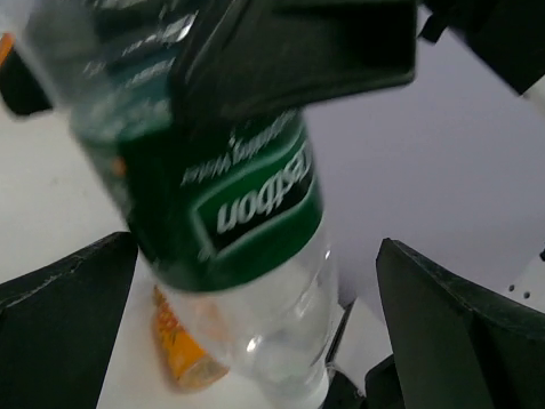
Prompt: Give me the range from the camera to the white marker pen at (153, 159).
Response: I don't see any white marker pen in this image.

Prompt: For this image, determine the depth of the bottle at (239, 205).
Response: About 11.5 centimetres.

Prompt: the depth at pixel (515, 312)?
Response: Estimated at 8.5 centimetres.

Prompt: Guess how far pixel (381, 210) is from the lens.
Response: Depth: 73.8 centimetres.

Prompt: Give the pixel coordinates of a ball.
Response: I can't tell, because I don't see any ball.

